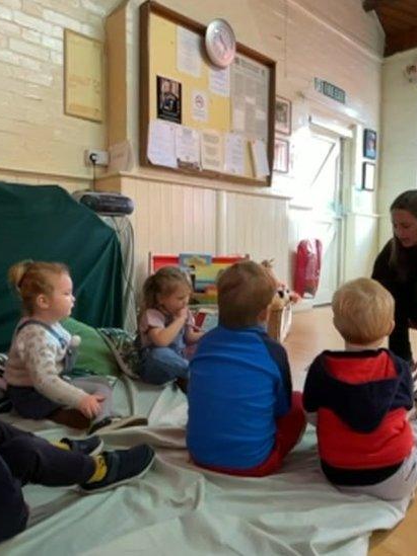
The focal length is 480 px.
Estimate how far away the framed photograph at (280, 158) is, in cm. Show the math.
Edge pixels: (283, 138), (281, 173)
True size: about 33.3 cm
Size in the image = sqrt((283 - 281)^2 + (173 - 138)^2) = 35 px
Depth = focal length * true size / size in the image = 480 * 33.3 / 35 = 456.7 cm
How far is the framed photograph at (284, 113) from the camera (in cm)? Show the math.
Edge pixels: (283, 97), (283, 134)
True size: about 34.8 cm
Size in the image = 134 - 97 = 37 px
Depth = focal length * true size / size in the image = 480 * 34.8 / 37 = 451.5 cm
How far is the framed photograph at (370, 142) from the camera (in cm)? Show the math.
Edge pixels: (370, 128), (369, 159)
True size: about 38.1 cm
Size in the image = sqrt((370 - 369)^2 + (159 - 128)^2) = 31 px
Depth = focal length * true size / size in the image = 480 * 38.1 / 31 = 589.9 cm
